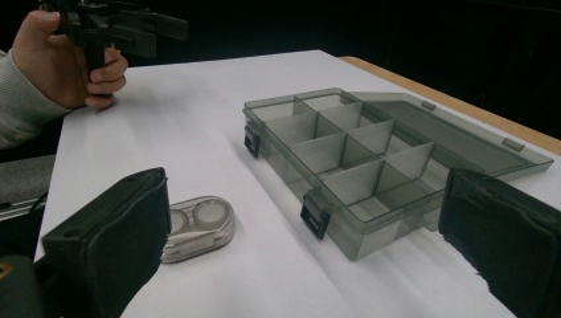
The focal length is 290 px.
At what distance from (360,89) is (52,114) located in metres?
0.44

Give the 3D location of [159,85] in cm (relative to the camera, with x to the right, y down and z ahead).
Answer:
(-19.1, -11.6, 45.4)

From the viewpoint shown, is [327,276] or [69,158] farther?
[69,158]

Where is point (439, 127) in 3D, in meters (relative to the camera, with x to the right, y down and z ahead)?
(0.202, -0.039, 0.361)

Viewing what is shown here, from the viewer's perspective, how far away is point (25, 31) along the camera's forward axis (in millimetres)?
300

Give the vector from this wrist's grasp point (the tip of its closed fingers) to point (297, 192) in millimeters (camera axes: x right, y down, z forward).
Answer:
(6, 23, 138)

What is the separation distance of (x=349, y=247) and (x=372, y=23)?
4.149 ft

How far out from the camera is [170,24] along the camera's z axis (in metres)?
0.37

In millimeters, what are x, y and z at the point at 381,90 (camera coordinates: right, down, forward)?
(170, -113, 479)

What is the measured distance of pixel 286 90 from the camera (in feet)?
1.51

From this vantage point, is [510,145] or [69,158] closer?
[69,158]

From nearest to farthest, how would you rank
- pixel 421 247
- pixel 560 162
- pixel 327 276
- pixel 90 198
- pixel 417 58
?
pixel 327 276
pixel 421 247
pixel 90 198
pixel 560 162
pixel 417 58

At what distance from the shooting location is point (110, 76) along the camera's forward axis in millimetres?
351

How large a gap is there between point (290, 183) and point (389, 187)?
0.08m

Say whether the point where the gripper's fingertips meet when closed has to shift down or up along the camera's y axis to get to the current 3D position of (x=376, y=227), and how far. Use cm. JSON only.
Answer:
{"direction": "down", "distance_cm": 3.7}

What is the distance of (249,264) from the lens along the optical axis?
0.20 m

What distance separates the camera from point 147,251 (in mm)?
75

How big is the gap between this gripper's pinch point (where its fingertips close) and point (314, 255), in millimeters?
113

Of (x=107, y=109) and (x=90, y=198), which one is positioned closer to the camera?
(x=90, y=198)

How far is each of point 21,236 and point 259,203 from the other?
28.4 centimetres

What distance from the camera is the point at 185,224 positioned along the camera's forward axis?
0.20m

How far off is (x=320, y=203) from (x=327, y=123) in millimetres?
113

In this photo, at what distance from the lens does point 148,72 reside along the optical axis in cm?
49.8

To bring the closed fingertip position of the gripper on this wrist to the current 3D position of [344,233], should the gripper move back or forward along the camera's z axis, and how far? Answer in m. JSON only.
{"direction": "forward", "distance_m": 0.084}

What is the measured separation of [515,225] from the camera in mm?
65

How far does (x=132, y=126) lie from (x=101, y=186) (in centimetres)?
11.2

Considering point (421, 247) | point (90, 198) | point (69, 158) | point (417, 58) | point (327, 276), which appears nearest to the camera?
point (327, 276)
